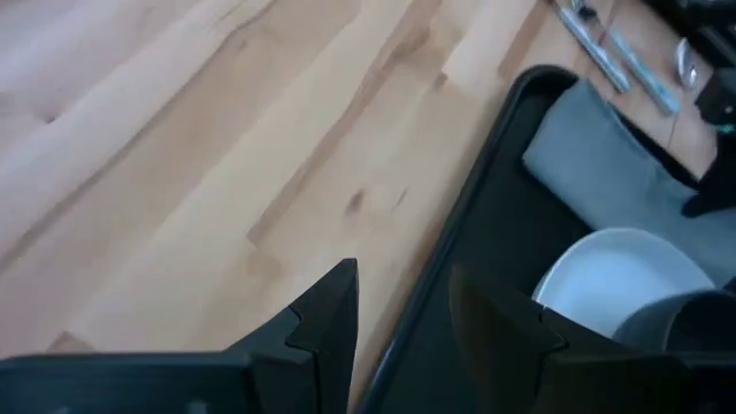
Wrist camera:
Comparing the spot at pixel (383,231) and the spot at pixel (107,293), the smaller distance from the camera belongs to the spot at pixel (107,293).
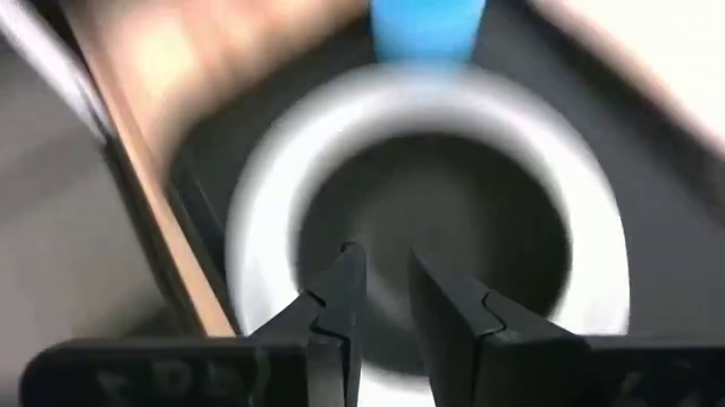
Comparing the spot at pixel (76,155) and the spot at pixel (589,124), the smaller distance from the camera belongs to the spot at pixel (589,124).
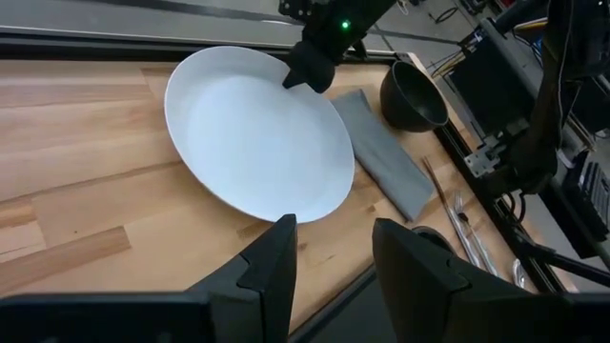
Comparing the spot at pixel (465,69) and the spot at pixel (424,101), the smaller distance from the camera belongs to the spot at pixel (424,101).
